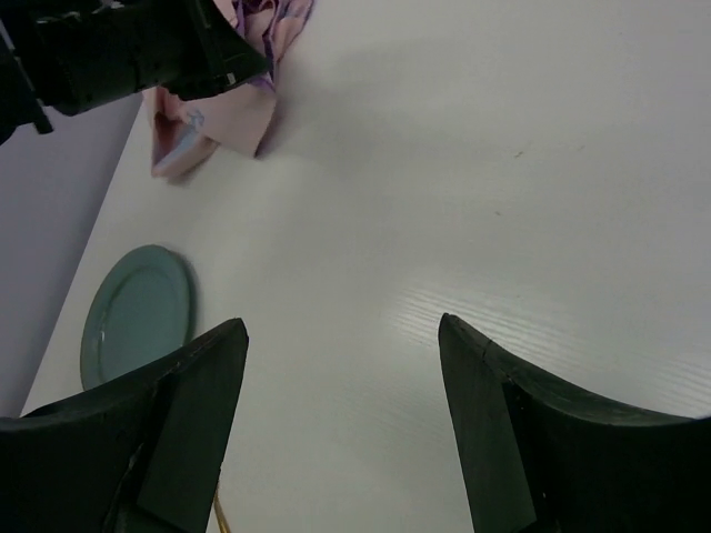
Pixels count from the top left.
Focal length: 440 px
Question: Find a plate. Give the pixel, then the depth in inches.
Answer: 133,317, 22.1 in

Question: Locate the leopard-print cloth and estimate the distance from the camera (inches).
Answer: This photo doesn't show any leopard-print cloth.

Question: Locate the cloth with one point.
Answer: 211,122

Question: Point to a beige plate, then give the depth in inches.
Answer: I'd need a view that shows the beige plate, and this one doesn't.

